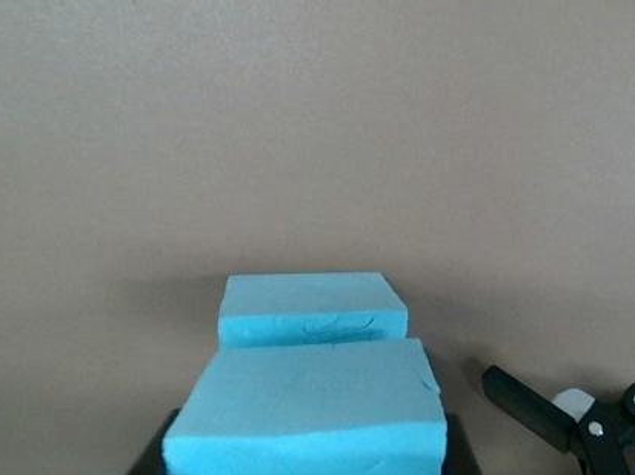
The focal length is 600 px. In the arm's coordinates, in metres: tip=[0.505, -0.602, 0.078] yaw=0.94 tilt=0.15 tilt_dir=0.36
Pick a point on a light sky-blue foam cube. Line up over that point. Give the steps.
Light sky-blue foam cube: at (306, 451)
Going straight down, the gripper lands at: (316, 440)
Gap right in the picture ≈ -0.004 m
Gap up in the picture ≈ 0.018 m
Picture right, in the arm's axes = (cos(yaw), sin(yaw)) = (cos(0.94), sin(0.94)) = (0.590, 0.808)
Picture up, in the arm's axes = (-sin(yaw), cos(yaw)) = (-0.808, 0.590)
Move = gap right × picture right + gap up × picture up = -0.004 × (0.590, 0.808) + 0.018 × (-0.808, 0.590) = (-0.017, 0.007) m
Goal = tip + move = (0.505, -0.602) + (-0.017, 0.007) = (0.488, -0.595) m
Distance to move = √((-0.017)² + 0.007²) = 0.018 m
Already lined up (within 0.02 m)? 0.018 < 0.02, so yes
